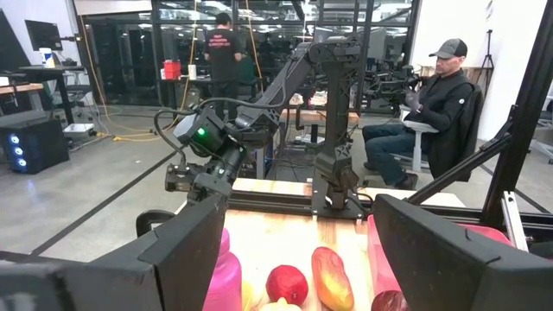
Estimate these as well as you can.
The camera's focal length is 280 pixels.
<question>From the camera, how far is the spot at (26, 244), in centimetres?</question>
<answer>It's roughly 182.6 cm from the lens.</answer>
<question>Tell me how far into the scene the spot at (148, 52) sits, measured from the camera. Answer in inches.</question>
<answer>Roughly 179.0 in.</answer>
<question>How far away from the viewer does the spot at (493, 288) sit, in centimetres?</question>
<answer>Roughly 5.5 cm.</answer>
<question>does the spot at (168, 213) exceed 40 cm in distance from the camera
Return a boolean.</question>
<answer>True</answer>
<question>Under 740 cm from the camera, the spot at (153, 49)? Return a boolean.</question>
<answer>True</answer>
